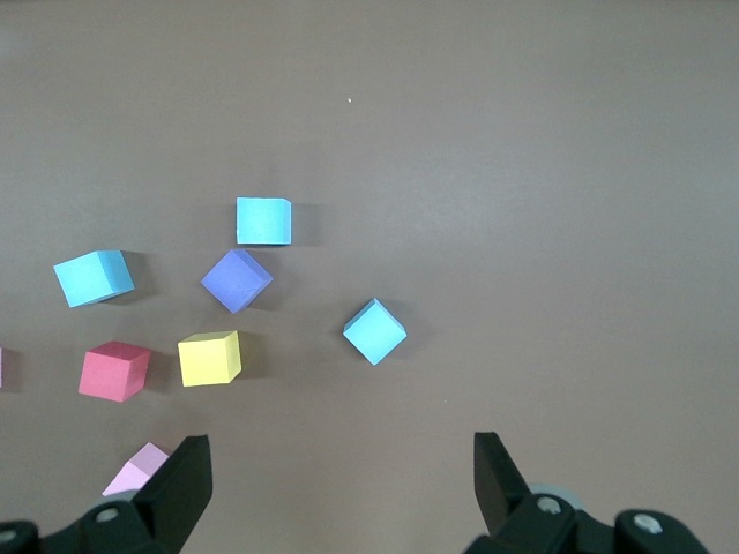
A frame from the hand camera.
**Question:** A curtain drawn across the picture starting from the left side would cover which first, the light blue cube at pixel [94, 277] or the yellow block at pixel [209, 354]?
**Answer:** The light blue cube

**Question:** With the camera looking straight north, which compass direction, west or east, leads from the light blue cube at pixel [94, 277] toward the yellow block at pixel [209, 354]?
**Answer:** East

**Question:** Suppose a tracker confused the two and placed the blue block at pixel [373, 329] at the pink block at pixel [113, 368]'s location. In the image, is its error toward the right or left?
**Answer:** Left

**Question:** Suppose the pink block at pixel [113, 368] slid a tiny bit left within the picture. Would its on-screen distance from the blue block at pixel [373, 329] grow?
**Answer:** Yes

